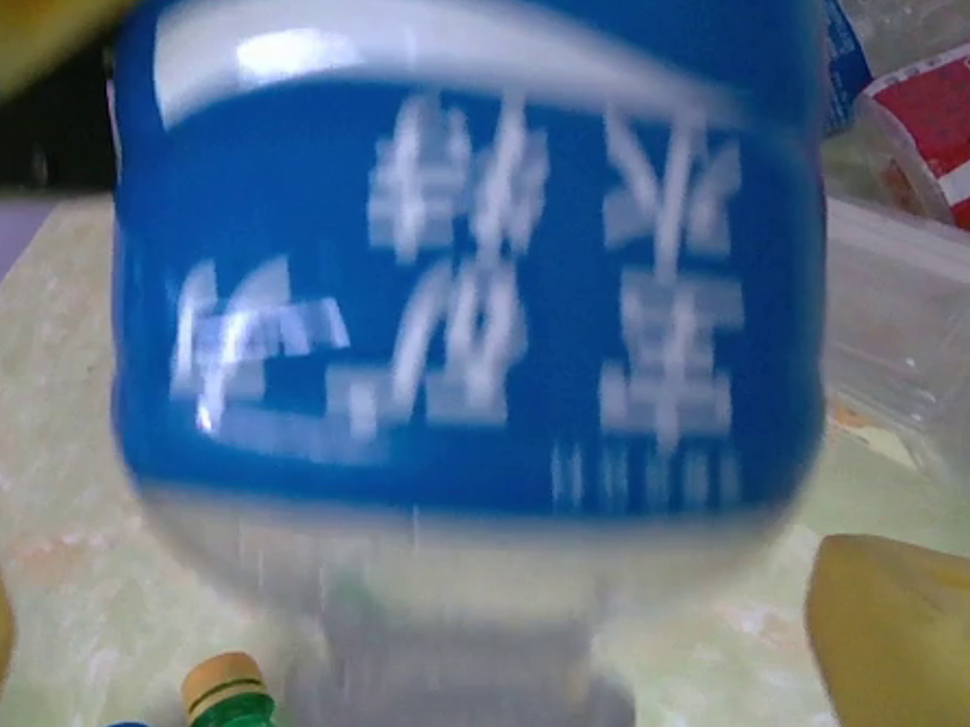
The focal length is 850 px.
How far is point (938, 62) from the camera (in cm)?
25.0
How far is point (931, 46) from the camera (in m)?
0.27
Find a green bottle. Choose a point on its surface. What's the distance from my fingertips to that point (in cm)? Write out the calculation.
Where the fingertips would meet: at (407, 588), depth ~ 9.3 cm
Green bottle: at (227, 699), depth ~ 30.3 cm
Forward = object depth - fingertip depth = 30.3 - 9.3 = 21.0 cm
Right of the fingertips ~ -6.1 cm
Down from the fingertips ~ 12.3 cm
Distance = sqrt(forward**2 + right**2 + down**2) = sqrt(21.0**2 + (-6.1)**2 + 12.3**2) = 25.1 cm
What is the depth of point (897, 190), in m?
0.27
